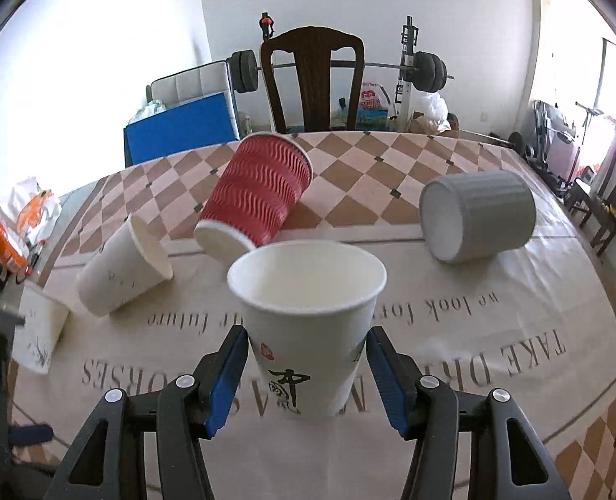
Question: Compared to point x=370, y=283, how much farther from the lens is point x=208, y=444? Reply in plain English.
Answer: The gap is 1.1 inches.

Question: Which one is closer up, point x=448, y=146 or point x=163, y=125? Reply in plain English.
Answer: I'd say point x=448, y=146.

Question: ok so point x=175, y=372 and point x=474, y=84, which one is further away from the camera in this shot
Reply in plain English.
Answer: Point x=474, y=84 is farther.

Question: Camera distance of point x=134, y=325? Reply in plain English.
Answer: Looks like 7.8 inches.

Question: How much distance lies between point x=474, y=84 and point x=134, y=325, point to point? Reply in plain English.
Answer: My estimate is 110.9 inches.

